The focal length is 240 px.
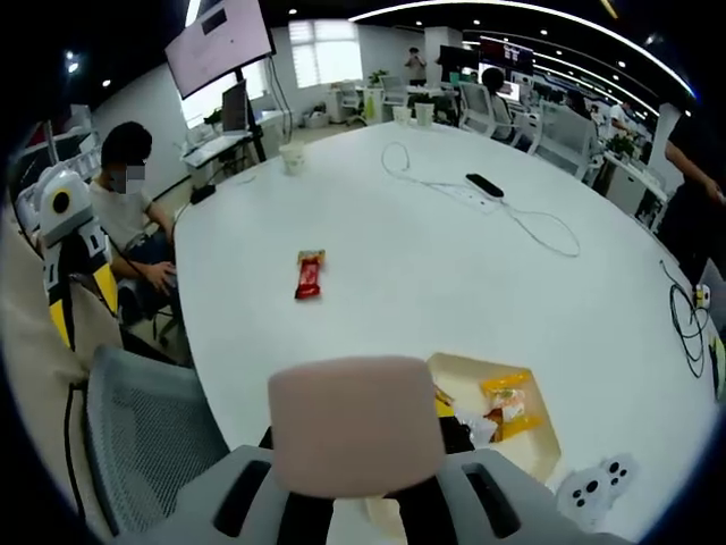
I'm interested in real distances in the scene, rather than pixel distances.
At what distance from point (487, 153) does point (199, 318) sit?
0.929 m

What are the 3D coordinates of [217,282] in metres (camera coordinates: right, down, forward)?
(-0.265, 0.002, 0.364)

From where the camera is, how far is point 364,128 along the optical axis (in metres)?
0.925

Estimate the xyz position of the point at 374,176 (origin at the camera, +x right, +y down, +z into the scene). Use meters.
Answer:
(0.018, -0.262, 0.561)

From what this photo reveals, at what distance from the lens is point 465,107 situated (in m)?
1.723

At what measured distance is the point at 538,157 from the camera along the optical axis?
1293mm

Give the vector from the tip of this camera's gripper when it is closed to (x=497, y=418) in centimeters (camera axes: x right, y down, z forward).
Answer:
(12.0, 8.4, 6.0)

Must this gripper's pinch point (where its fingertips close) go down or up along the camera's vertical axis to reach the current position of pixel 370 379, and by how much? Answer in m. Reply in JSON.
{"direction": "up", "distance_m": 0.029}

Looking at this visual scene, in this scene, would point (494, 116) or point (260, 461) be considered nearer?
point (260, 461)

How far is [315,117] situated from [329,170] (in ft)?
14.103

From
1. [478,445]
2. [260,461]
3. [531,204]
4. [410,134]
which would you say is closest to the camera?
[260,461]

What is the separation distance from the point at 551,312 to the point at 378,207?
36.8cm

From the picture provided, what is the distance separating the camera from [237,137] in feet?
2.437

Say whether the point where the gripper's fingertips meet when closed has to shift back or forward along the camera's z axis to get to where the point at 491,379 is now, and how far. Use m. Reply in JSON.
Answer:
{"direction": "forward", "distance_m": 0.092}

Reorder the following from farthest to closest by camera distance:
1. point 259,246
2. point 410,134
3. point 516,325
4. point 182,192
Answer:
point 182,192, point 410,134, point 259,246, point 516,325

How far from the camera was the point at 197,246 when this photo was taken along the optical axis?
17.51 inches

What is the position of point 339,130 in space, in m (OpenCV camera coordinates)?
(-0.484, -2.624, 3.554)

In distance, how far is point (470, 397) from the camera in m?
0.214

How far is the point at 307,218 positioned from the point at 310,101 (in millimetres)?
4890

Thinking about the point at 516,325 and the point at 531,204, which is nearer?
the point at 516,325

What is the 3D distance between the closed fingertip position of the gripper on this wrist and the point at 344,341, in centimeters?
16.1

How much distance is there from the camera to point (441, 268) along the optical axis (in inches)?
13.63

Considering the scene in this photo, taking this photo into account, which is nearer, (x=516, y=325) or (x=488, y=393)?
(x=488, y=393)

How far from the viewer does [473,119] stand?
1.701 meters

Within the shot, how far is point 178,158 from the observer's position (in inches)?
111.65

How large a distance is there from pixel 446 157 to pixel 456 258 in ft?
1.494

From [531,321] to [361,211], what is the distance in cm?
35.7
